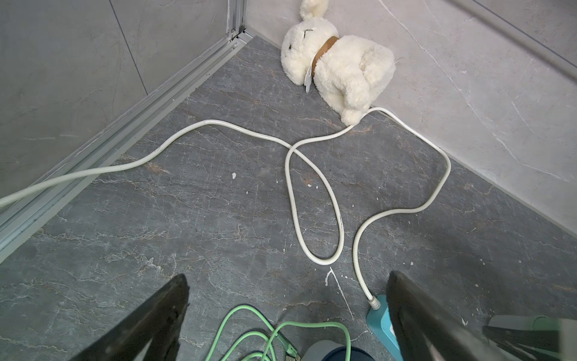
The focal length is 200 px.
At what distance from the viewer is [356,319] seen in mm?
286

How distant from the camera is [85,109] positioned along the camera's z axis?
0.306 meters

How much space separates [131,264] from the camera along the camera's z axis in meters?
0.243

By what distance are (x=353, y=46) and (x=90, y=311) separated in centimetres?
52.2

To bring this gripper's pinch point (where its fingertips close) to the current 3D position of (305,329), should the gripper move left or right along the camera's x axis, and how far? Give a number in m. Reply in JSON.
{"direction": "right", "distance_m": 0.023}

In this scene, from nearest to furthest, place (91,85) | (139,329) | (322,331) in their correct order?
1. (139,329)
2. (322,331)
3. (91,85)

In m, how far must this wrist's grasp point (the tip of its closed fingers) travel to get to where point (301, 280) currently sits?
0.215

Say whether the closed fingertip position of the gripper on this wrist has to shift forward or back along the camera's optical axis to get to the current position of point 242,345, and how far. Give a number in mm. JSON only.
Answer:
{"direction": "forward", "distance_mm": 144}

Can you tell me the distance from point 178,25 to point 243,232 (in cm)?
38.4

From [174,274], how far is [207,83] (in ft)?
1.023

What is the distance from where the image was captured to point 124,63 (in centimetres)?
32.7

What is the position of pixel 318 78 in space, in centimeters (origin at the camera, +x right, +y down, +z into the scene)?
(6.2, -18.1, 41.5)

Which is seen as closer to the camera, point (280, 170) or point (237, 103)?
point (280, 170)

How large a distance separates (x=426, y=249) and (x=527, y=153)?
0.344 meters

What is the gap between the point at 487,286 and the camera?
37.2 centimetres

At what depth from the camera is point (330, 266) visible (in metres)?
0.307

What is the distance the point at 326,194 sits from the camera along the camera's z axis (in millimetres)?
359

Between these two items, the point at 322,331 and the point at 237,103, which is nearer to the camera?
the point at 322,331

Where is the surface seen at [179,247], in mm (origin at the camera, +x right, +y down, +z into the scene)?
(-142, 92, 263)

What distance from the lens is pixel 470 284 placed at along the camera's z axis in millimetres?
362

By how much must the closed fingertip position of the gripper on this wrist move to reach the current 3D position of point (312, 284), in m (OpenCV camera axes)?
(0.035, 0.099, 0.194)

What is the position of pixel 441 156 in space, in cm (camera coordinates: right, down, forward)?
(37.4, -3.6, 49.2)

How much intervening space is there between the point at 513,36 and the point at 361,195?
1.164 feet

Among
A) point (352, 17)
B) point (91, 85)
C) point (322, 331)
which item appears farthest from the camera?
point (352, 17)

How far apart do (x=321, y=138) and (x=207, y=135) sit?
0.693 ft

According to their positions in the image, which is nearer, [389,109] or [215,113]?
[215,113]

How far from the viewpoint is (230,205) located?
0.305 m
